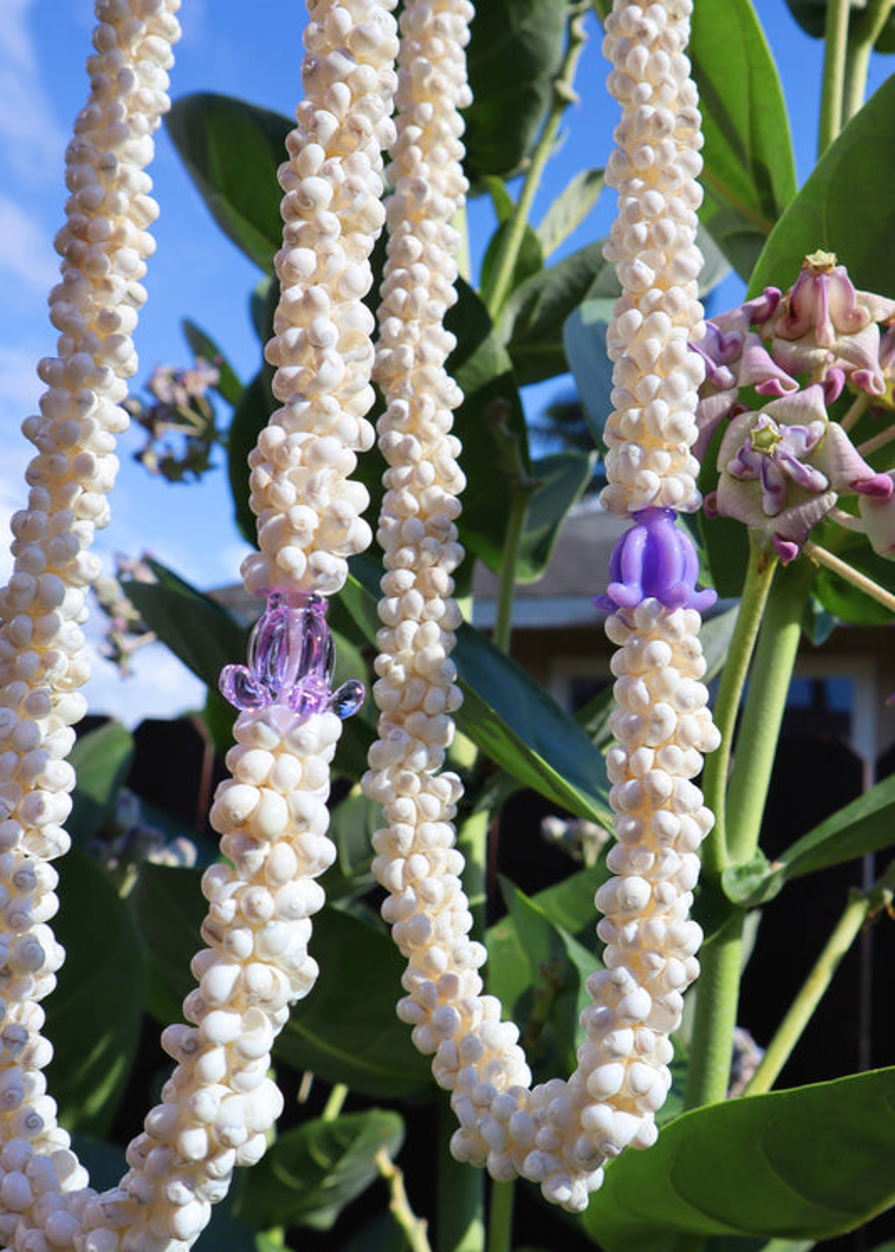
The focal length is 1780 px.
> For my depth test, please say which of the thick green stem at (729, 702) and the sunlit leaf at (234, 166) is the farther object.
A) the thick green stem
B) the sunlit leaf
B
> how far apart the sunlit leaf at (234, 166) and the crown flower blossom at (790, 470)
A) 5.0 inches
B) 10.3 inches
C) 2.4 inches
B
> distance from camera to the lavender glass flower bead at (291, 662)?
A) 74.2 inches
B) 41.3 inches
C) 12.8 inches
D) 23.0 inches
C
